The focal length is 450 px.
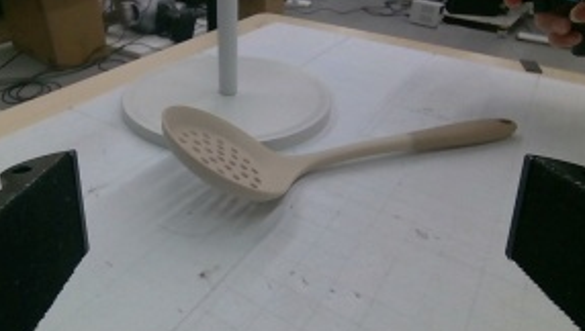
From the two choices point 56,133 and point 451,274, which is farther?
point 56,133

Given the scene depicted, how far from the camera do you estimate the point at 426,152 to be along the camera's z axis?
0.40 meters

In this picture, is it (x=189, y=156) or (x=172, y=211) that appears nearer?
(x=189, y=156)

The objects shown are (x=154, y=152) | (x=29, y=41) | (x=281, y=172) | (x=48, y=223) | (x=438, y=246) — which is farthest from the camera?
(x=29, y=41)

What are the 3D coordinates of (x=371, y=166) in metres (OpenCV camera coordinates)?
(0.063, 0.000, 0.373)

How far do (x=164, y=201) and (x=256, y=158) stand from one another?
0.08 meters

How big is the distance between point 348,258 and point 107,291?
0.472 feet

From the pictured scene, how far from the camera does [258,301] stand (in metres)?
0.25

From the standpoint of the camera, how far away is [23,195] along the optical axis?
0.07 meters

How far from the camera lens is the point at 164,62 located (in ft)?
1.89

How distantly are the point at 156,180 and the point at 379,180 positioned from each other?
0.17 meters

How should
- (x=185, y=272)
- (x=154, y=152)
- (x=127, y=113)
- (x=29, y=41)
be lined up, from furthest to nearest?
(x=29, y=41)
(x=127, y=113)
(x=154, y=152)
(x=185, y=272)

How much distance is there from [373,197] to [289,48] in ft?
1.10

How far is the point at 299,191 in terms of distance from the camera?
337 millimetres

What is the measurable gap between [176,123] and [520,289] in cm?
23.5

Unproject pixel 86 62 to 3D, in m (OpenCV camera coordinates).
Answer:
(-1.034, -0.519, 2.123)

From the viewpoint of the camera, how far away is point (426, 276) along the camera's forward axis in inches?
10.84

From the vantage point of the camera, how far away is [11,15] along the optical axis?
2.10m

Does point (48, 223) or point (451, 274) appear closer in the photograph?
point (48, 223)

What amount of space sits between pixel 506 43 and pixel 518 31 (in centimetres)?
31.5

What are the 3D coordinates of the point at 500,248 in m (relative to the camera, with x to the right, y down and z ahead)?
(0.133, 0.053, 0.303)

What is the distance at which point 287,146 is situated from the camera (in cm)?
38.4

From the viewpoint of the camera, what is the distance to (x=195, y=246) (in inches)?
10.97
